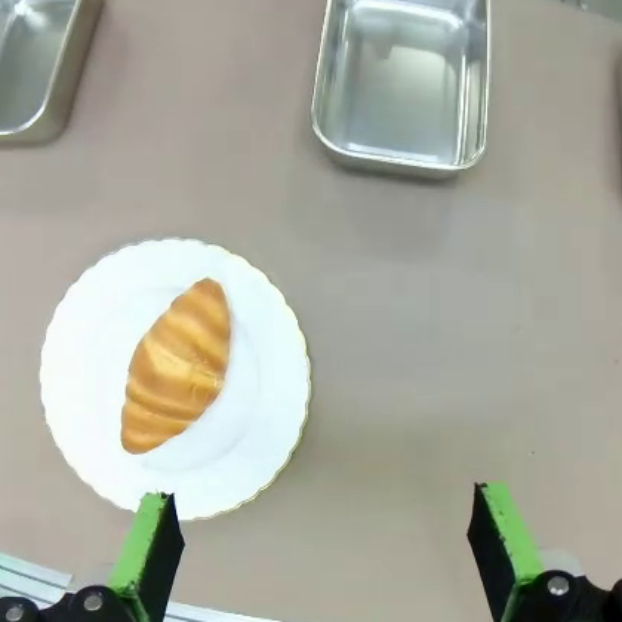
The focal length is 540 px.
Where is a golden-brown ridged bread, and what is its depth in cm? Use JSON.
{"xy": [181, 359], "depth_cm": 37.2}
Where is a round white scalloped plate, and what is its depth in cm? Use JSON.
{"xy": [236, 447], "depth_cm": 40.7}
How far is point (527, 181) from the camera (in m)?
0.395
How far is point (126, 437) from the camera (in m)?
0.396
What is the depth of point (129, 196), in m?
0.415
